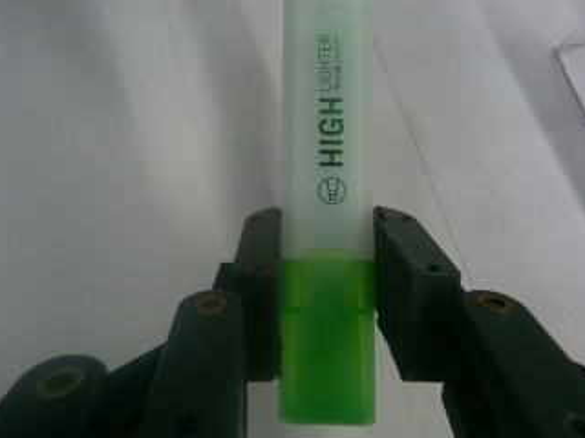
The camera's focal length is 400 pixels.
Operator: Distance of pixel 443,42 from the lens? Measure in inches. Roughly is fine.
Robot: Close to 8in.
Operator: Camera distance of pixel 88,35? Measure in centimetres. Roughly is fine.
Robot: Its depth is about 17cm.
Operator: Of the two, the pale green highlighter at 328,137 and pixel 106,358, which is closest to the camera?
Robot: The nearer one is the pale green highlighter at 328,137.
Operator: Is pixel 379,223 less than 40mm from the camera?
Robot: No.
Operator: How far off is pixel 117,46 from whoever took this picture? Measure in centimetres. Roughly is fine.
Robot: Maybe 17cm.
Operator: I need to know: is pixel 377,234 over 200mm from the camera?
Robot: No.
